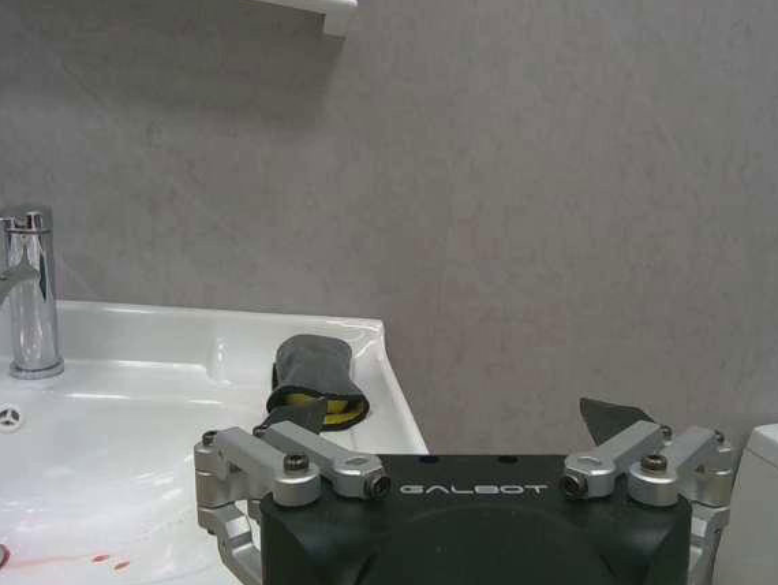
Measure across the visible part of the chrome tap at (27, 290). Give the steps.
Real span ~ 19.1 cm
Edges: (21, 207), (34, 377)
Span in the image = sqrt((34 - 21)**2 + (377 - 207)**2) = 170 px
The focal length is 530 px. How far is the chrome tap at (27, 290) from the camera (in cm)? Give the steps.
Distance from the camera = focal length * real span / span in the image = 530 * 19.1 / 170 = 59.5 cm
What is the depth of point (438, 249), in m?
0.75
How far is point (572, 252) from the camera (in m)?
0.79
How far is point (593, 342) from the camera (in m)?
0.83
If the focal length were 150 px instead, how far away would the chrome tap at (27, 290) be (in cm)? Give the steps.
Distance from the camera = focal length * real span / span in the image = 150 * 19.1 / 170 = 16.9 cm
